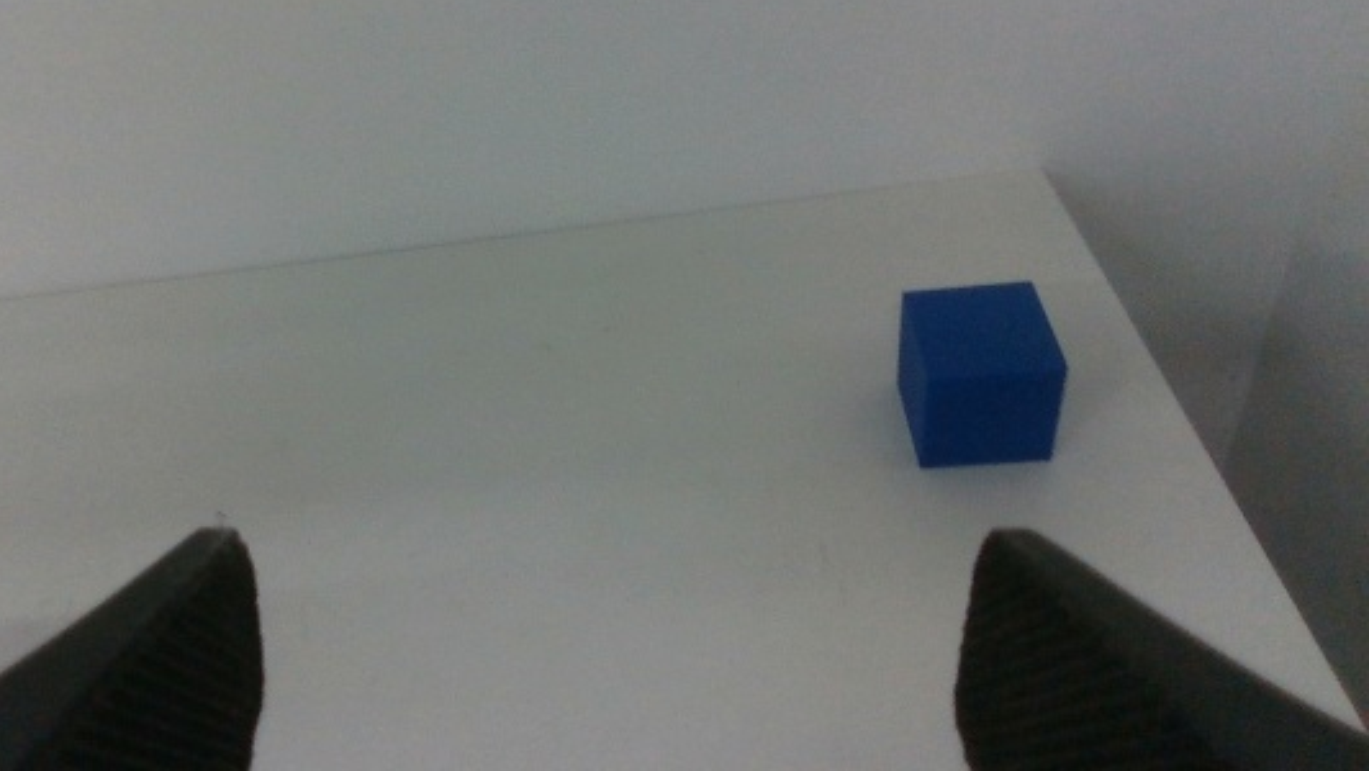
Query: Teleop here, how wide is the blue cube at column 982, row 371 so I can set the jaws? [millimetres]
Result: ~66 millimetres
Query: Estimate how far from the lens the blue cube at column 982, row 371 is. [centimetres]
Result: ~43.8 centimetres
